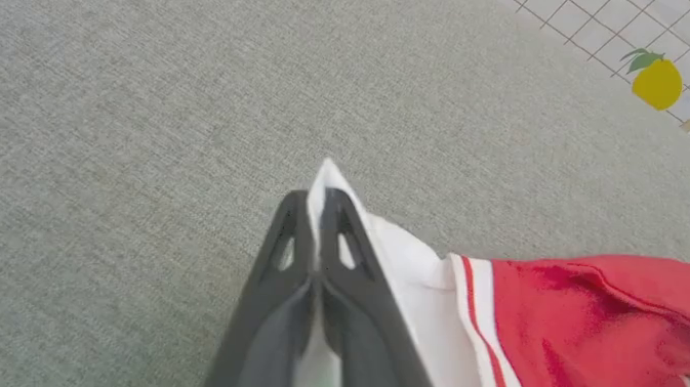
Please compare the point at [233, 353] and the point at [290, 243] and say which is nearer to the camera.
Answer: The point at [233, 353].
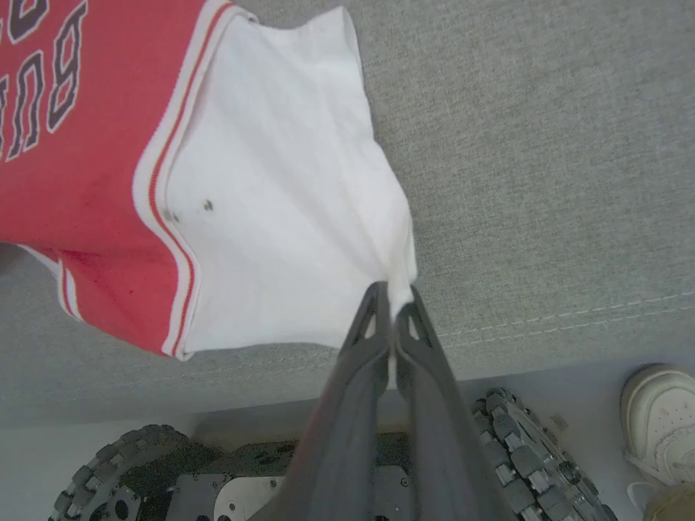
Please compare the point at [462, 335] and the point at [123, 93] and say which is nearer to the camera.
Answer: The point at [462, 335].
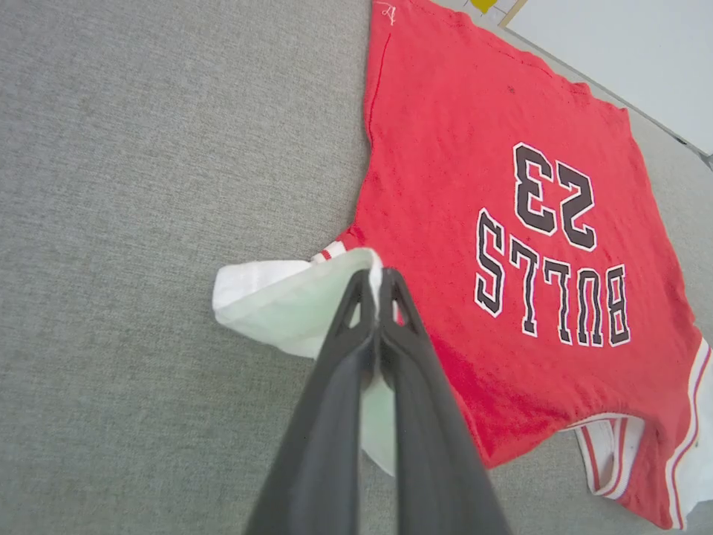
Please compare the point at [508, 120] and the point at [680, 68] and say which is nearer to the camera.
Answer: The point at [508, 120].
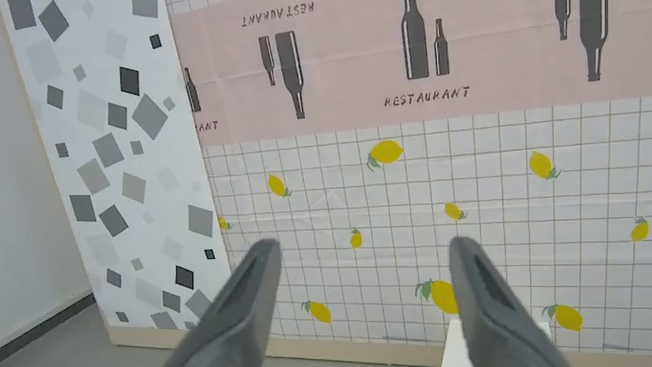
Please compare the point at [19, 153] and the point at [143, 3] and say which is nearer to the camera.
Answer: The point at [143, 3].
